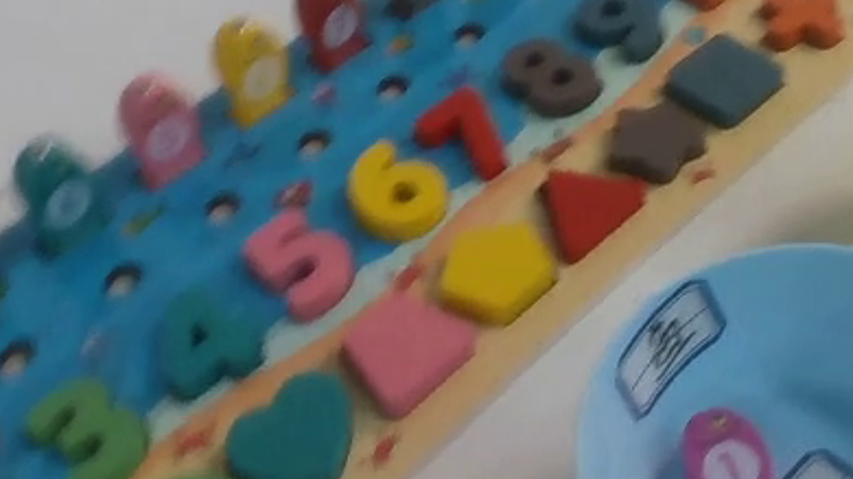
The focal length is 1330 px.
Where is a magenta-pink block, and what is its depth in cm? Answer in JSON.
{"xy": [401, 346], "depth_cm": 41.8}
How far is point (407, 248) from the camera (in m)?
0.456
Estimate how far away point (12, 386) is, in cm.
42.5
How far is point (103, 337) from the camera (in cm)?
43.7
